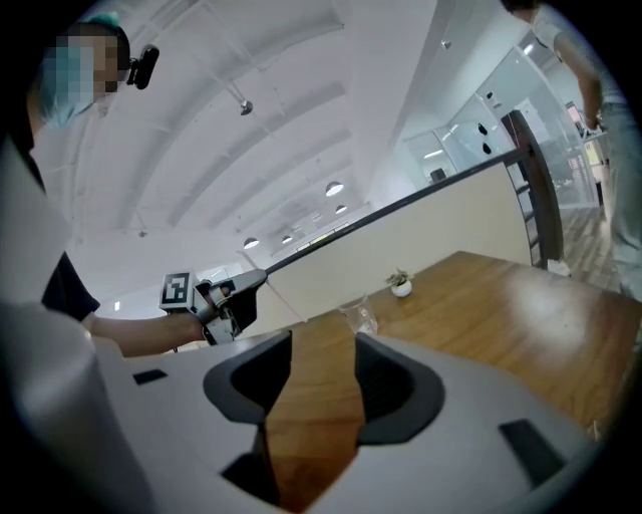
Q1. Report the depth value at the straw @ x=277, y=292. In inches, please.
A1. Looks like 26.4 inches.

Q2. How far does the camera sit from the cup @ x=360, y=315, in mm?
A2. Somewhere near 330 millimetres.

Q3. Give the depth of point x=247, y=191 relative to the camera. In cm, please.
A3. 393.0 centimetres.

